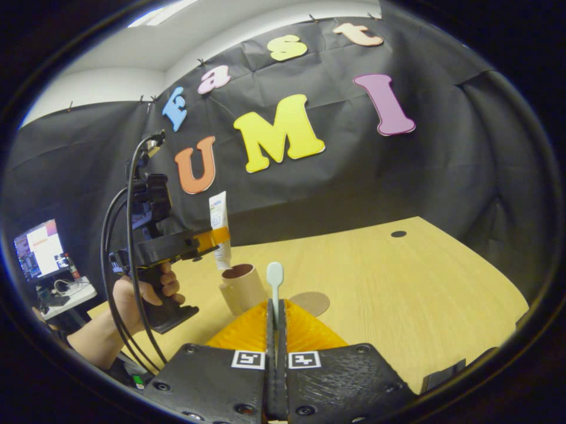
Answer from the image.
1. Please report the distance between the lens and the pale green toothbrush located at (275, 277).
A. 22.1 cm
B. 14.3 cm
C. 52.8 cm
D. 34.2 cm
B
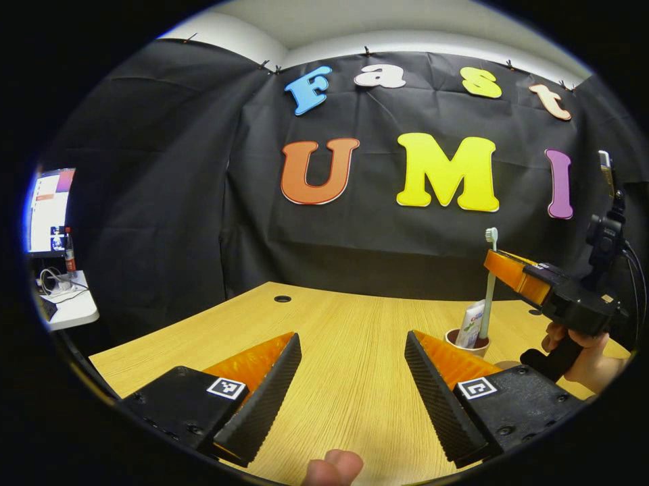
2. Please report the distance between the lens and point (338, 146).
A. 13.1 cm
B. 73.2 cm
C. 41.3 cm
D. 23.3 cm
B
